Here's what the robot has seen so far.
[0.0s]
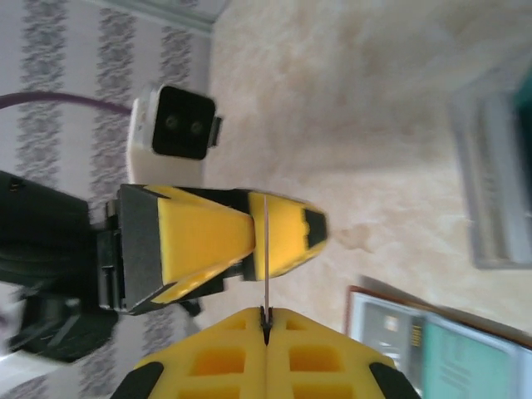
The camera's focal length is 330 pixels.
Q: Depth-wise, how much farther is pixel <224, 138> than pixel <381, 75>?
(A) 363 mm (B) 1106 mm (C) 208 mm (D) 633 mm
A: (A)
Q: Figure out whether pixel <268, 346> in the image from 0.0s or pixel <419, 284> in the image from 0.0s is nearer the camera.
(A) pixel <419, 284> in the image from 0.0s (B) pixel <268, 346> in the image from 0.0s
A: (B)
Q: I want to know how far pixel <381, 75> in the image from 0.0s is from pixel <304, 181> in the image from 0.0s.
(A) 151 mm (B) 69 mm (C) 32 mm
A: (A)
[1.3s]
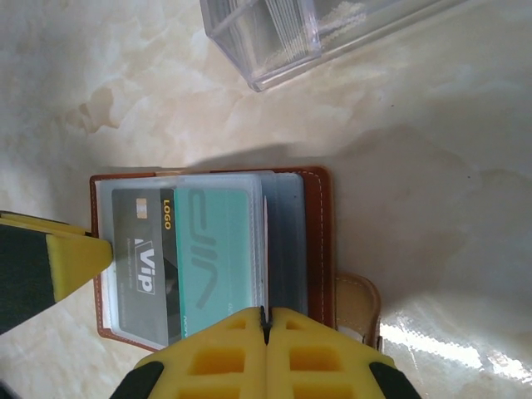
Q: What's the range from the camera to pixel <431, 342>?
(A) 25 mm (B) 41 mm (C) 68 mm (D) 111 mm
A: (D)
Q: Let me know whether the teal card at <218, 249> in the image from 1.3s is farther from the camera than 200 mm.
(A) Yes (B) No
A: (B)
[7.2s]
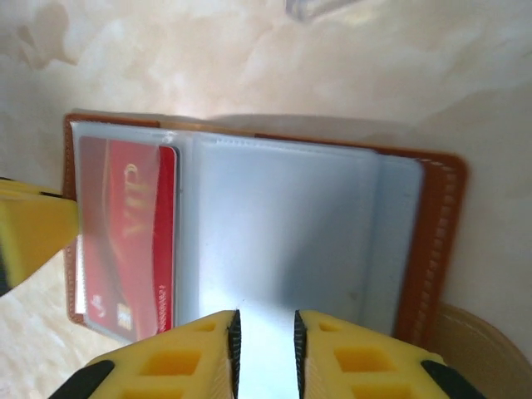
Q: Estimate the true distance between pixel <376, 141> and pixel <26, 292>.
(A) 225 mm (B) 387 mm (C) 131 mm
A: (A)
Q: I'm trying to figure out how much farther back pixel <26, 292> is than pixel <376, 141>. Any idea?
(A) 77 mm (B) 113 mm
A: (B)
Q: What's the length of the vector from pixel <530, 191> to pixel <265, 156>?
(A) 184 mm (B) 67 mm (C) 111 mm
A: (B)
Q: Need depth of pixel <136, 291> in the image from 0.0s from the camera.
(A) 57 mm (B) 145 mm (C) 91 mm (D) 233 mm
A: (B)
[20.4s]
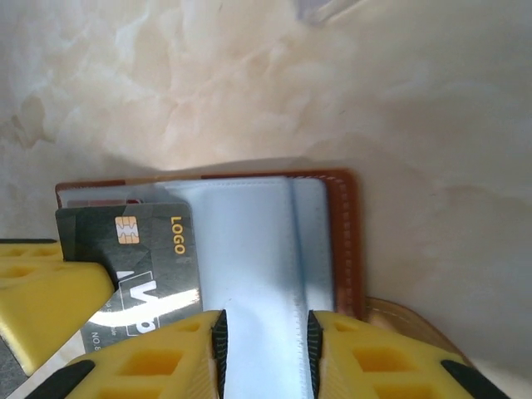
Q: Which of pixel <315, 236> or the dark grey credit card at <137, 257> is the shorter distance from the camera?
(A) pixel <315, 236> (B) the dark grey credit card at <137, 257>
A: (A)
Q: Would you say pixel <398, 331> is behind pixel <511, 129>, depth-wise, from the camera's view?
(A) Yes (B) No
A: (A)
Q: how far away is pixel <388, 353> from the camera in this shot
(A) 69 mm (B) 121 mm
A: (A)
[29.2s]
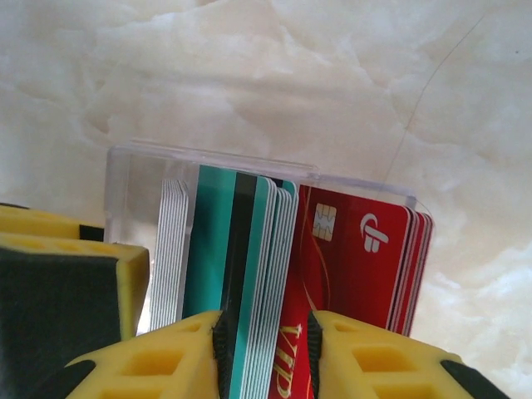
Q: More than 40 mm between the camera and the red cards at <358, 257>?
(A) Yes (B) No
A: (A)
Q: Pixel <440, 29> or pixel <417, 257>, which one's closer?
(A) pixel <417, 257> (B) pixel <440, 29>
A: (A)
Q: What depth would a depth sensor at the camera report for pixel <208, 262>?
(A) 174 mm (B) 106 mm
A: (B)
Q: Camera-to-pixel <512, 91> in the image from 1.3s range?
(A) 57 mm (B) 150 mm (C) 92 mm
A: (C)
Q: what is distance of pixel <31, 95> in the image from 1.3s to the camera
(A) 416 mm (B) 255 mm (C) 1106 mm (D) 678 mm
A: (B)
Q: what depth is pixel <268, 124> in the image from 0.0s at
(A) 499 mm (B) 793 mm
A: (A)
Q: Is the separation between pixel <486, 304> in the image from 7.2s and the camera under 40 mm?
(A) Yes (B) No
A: (B)
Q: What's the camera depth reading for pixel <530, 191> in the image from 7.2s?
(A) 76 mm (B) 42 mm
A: (A)
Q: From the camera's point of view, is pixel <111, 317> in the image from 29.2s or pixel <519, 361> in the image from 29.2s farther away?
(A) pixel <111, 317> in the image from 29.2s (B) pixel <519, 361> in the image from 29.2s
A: (B)
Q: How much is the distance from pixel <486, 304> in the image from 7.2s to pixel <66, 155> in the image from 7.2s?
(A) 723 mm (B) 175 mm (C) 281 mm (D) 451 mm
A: (B)
